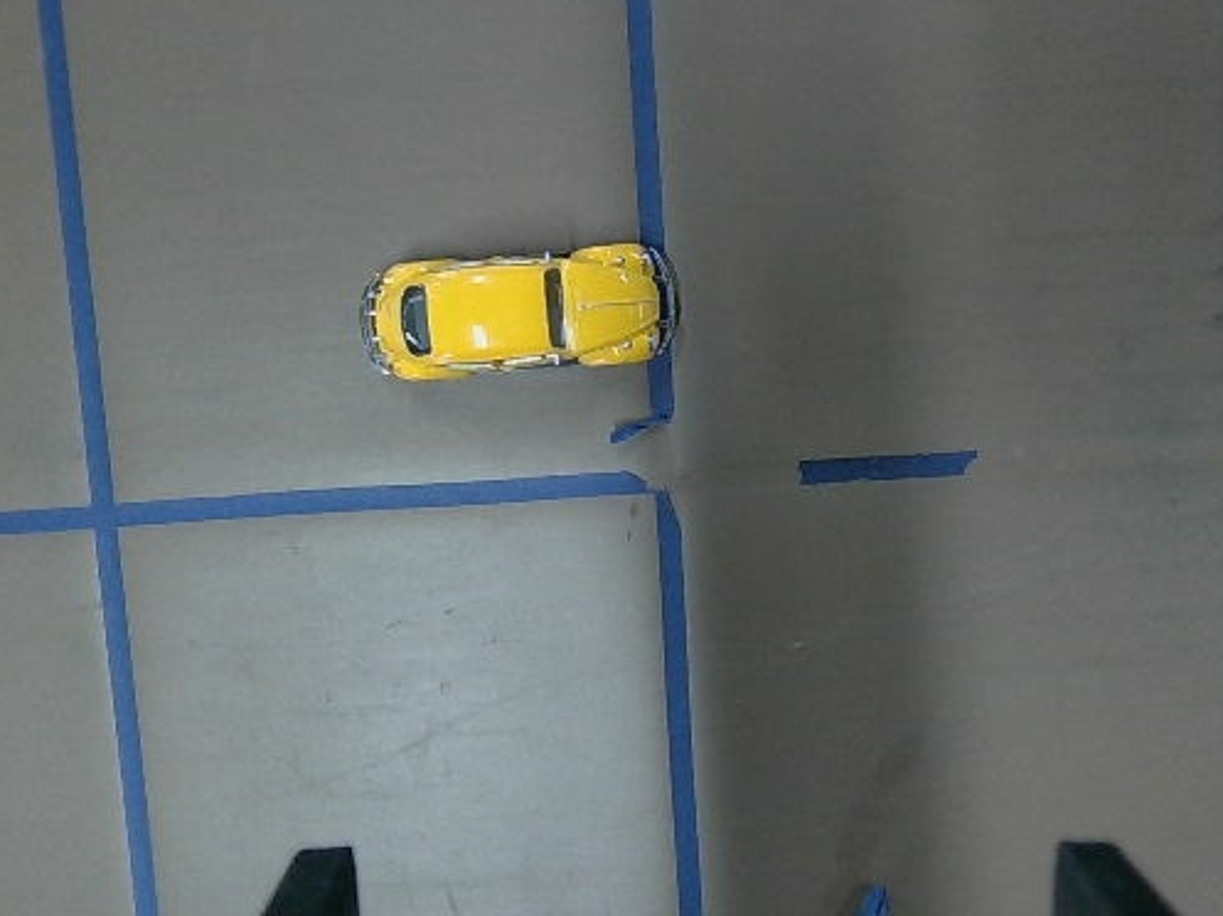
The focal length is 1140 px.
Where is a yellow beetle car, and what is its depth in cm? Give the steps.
Position in the image: (599, 306)
Edge pixels: (363, 326), (674, 299)
Span in the image = sqrt((674 - 363)^2 + (326 - 299)^2) = 312 px
Physical span: about 12.8 cm
Depth = focal length * physical span / span in the image = 1140 * 12.8 / 312 = 46.8 cm
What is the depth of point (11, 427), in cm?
48.9
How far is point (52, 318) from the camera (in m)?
0.484
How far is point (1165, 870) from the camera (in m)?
0.499
